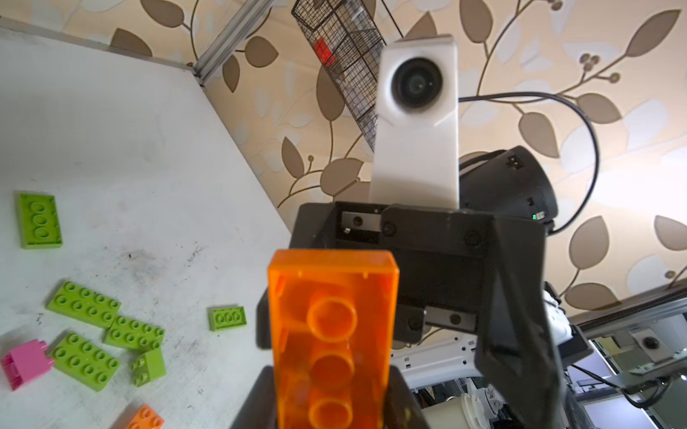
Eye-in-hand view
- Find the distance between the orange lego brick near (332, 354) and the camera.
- 0.07 m
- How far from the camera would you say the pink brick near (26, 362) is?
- 0.24 m
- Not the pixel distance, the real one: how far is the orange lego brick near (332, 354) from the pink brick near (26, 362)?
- 0.35 m
